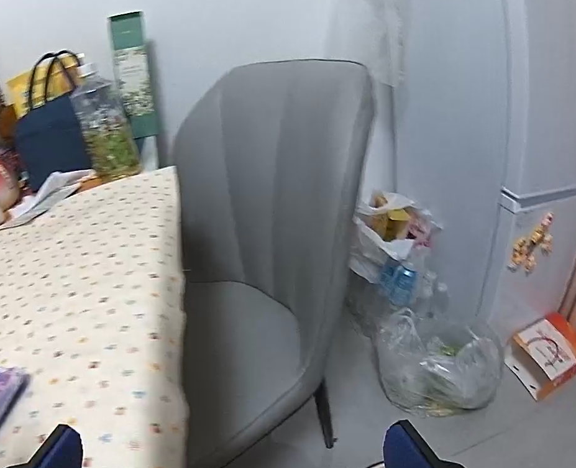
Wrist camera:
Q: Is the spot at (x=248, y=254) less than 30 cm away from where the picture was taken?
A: No
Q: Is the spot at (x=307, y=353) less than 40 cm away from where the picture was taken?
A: No
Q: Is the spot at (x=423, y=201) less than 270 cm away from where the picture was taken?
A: Yes
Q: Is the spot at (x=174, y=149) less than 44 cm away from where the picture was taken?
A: No
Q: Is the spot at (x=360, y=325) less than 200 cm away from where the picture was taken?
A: Yes
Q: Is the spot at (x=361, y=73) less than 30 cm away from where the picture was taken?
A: No
